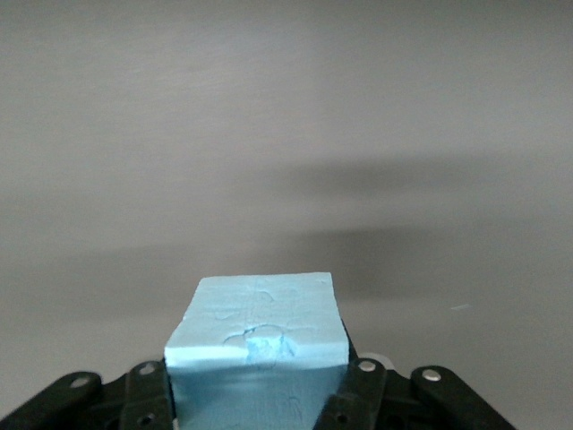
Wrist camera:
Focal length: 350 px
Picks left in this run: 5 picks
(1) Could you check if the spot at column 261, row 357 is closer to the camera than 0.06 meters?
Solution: No.
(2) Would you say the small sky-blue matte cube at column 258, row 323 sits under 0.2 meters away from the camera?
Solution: Yes.
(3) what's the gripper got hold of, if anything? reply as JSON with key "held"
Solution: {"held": "light blue block"}
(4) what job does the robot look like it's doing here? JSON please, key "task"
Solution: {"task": "gripping a light blue block, likely to pick or place it"}
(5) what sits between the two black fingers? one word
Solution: Block
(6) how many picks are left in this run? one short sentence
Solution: There are 5 picks left in this run.
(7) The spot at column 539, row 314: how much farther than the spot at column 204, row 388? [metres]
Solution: ~0.230 meters.
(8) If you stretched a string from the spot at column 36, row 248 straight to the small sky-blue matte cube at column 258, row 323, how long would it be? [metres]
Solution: ~0.303 meters.
